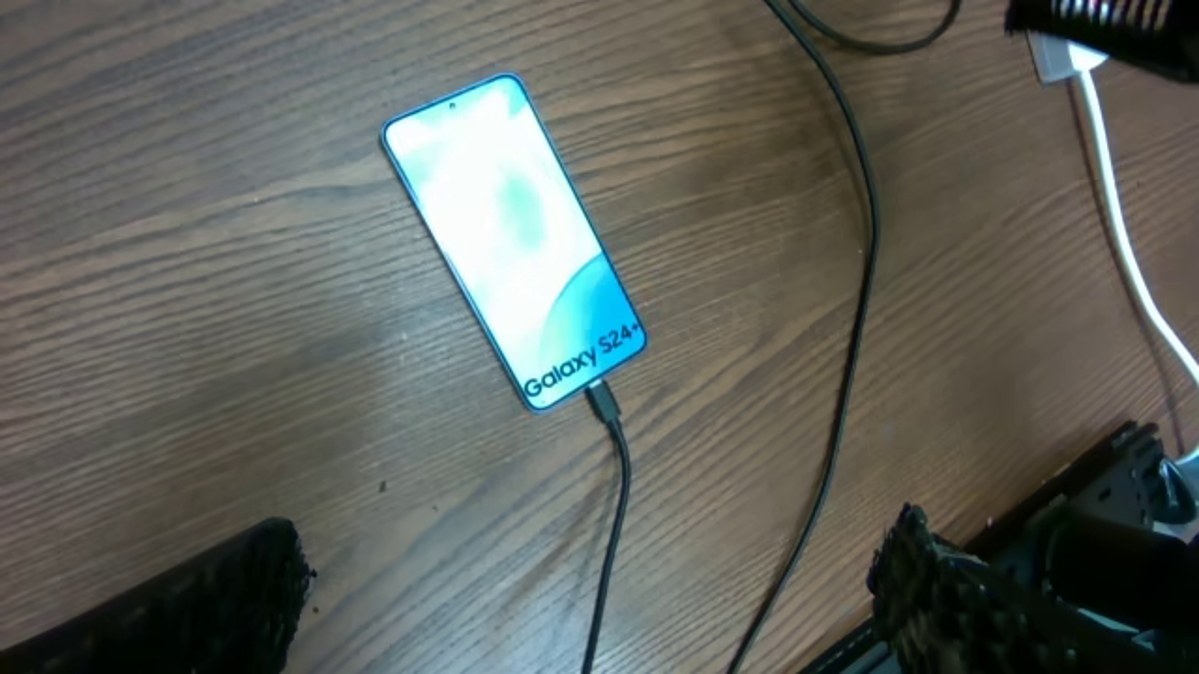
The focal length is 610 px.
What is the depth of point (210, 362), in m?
0.261
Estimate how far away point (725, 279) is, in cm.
35.6
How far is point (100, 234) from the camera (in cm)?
24.7
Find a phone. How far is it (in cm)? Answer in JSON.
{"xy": [469, 146], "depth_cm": 29.4}
